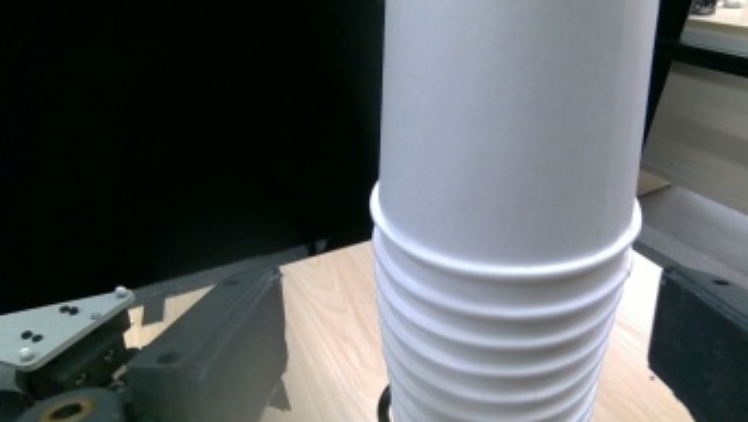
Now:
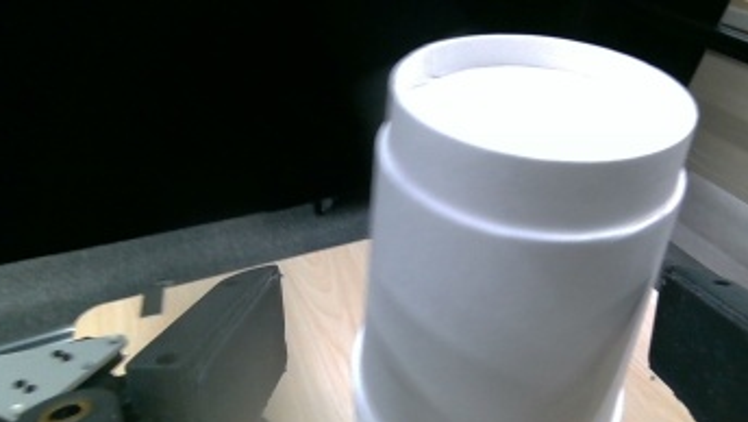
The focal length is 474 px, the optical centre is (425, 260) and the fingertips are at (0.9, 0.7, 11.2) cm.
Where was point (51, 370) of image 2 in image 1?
[58, 323]
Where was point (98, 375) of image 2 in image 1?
[106, 328]
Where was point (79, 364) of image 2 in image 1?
[87, 316]
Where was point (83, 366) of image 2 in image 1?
[91, 317]
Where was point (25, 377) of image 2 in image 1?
[32, 329]
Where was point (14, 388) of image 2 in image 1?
[21, 339]
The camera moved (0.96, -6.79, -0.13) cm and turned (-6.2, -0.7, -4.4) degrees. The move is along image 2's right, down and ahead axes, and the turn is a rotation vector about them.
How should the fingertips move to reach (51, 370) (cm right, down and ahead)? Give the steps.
Match in image 1: (58, 323)
Lens distortion: small
Corrected for the turn = (58, 323) rotated by (6.2, 0.7, 4.4) degrees = (67, 243)
Parallax in y = 243 - 370 = -127 px
Pixels from centre = 243 - 260 = -17 px
Depth = (focal length * move down - pixels from centre * move ahead) / parallax = (474 * (-6.79) - (-17) * (-0.13)) / (-127) = (-3218.46 - 2.21) / (-127) = -3220.67 / (-127) = 25.4 cm
Right of the camera: about -20.3 cm
Down from the camera: about 6.0 cm
Offset = (right, down, depth) - fingertips = (-20.3, 6.0, 25.4) - (0.9, 0.7, 11.2) = (-21.2, 5.3, 14.2) cm
If I closed now, would that point be between the fingertips? no
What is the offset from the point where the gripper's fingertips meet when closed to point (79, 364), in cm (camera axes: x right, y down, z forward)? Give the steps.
Match in image 1: (87, 316)
Lens distortion: small
Corrected for the turn = (87, 316) rotated by (6.2, 0.7, 4.4) degrees = (96, 239)
Parallax in y = 239 - 364 = -125 px
Pixels from centre = 239 - 260 = -21 px
Depth = (focal length * move down - pixels from centre * move ahead) / parallax = (474 * (-6.79) - (-21) * (-0.13)) / (-125) = (-3218.46 - 2.73) / (-125) = -3221.19 / (-125) = 25.8 cm
Right of the camera: about -19.0 cm
Down from the camera: about 5.7 cm
Offset = (right, down, depth) - fingertips = (-19.0, 5.7, 25.8) - (0.9, 0.7, 11.2) = (-19.9, 5.0, 14.6) cm
If I closed now, would that point be between the fingertips? no
